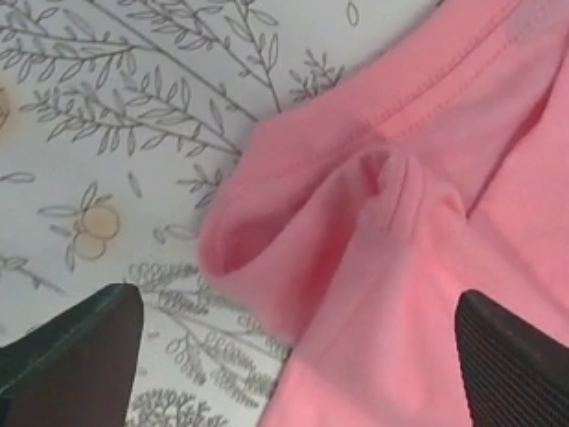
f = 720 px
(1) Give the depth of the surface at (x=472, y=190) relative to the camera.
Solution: 20.3cm.
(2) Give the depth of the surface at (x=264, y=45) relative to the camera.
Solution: 18.8cm.
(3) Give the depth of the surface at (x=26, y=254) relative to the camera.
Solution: 19.9cm.
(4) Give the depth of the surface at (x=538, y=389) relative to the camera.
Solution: 9.6cm.
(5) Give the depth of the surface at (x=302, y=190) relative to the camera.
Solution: 19.7cm.
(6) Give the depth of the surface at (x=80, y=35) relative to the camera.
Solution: 18.3cm.
